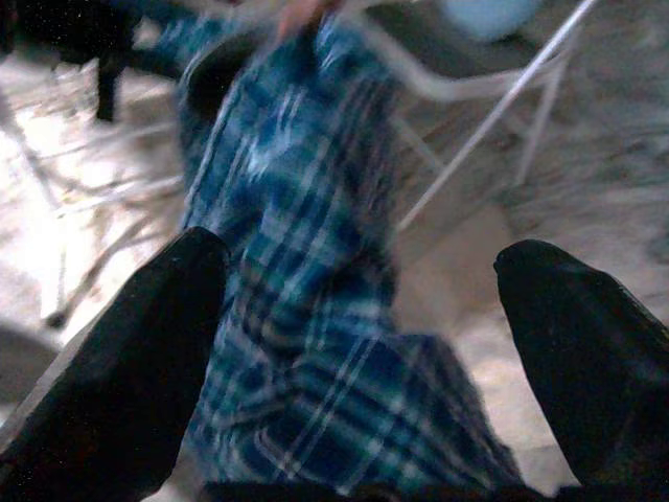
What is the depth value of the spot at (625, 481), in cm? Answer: 6 cm
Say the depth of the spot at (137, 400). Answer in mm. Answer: 62 mm
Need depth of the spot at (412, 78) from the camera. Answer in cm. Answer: 83 cm
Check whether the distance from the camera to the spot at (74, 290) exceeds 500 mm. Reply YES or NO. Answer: YES
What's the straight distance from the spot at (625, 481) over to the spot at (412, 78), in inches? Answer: 34 in
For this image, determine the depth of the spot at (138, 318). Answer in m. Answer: 0.06 m
